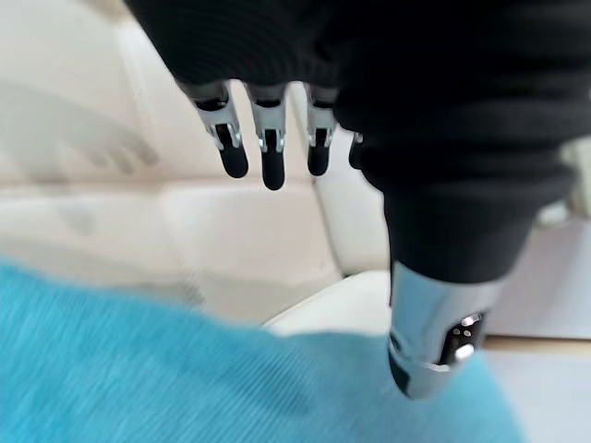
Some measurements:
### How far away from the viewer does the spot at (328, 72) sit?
Around 62 mm

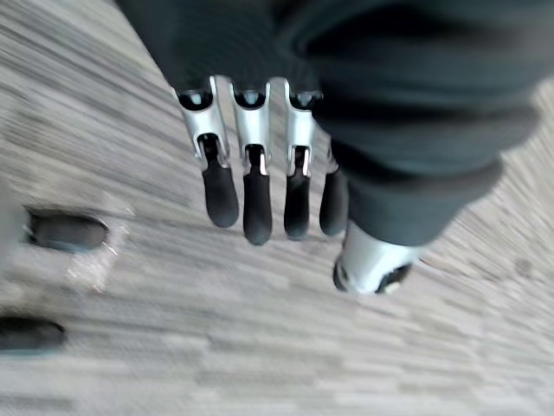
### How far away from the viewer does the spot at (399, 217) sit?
Around 68 mm

